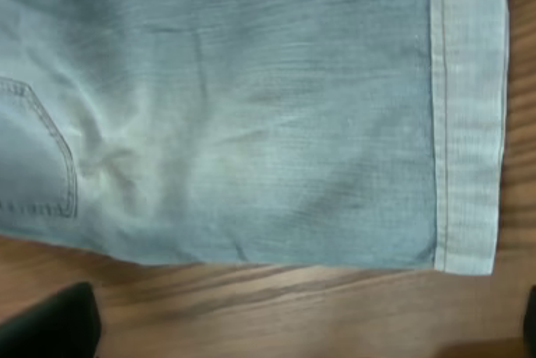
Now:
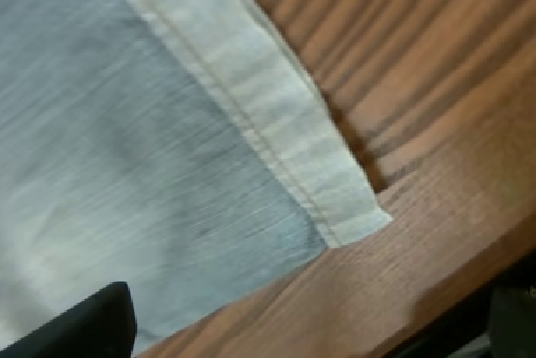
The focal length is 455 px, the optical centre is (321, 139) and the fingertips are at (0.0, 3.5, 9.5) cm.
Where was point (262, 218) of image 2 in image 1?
[405, 220]
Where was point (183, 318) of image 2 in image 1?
[279, 256]
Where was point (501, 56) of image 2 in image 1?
out of view
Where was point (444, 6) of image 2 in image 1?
out of view
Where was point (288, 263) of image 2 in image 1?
[390, 262]
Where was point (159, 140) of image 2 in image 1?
[374, 130]
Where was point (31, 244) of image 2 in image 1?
[218, 142]
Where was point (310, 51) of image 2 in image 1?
[515, 134]
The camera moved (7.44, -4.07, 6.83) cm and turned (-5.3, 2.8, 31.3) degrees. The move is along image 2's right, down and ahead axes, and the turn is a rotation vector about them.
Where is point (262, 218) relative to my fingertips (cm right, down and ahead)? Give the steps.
Same point in image 1: (405, 220)
Lens distortion: small
With the camera's turn undone = (405, 220) rotated by (5.3, -2.8, -31.3) degrees = (401, 130)
Parallax in x = 401 − 262 = 139 px
Pixels from centre = 401 − 321 = 80 px
Depth = (focal length × move right − pixels from centre × move ahead) ÷ parallax = (455 × 7.44 − 80 × 6.83) ÷ 139 = (3385.2 − 546.4) ÷ 139 = 2838.8 ÷ 139 = 20.4 cm
Right of the camera = (x − centre x) × depth ÷ focal length = (262 − 321) × 20.4 ÷ 455 = -2.6 cm
Down from the camera = (y − centre y) × depth ÷ focal length = (218 − 139) × 20.4 ÷ 455 = 3.5 cm
From the fingertips = (right, down, depth) − fingertips = (-2.6, 3.5, 20.4) − (0.0, 3.5, 9.5) = (-2.6, 0.0, 10.9) cm
Is that point where the fingertips would close? no
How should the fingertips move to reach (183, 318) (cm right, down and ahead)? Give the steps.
Same point in image 1: (279, 256)
Lens distortion: small
With the camera's turn undone = (279, 256) rotated by (5.3, -2.8, -31.3) degrees = (313, 225)
Parallax in x = 313 − 183 = 130 px
Pixels from centre = 313 − 321 = -8 px
Depth = (focal length × move right − pixels from centre × move ahead) ÷ parallax = (455 × 7.44 − (-8) × 6.83) ÷ 130 = (3385.2 − (-54.64)) ÷ 130 = 3439.84 ÷ 130 = 26.5 cm
Right of the camera = (x − centre x) × depth ÷ focal length = (183 − 321) × 26.5 ÷ 455 = -8.0 cm
Down from the camera = (y − centre y) × depth ÷ focal length = (318 − 139) × 26.5 ÷ 455 = 10.4 cm
From the fingertips = (right, down, depth) − fingertips = (-8.0, 10.4, 26.5) − (0.0, 3.5, 9.5) = (-8.0, 6.9, 17.0) cm
Is that point where the fingertips would close? no
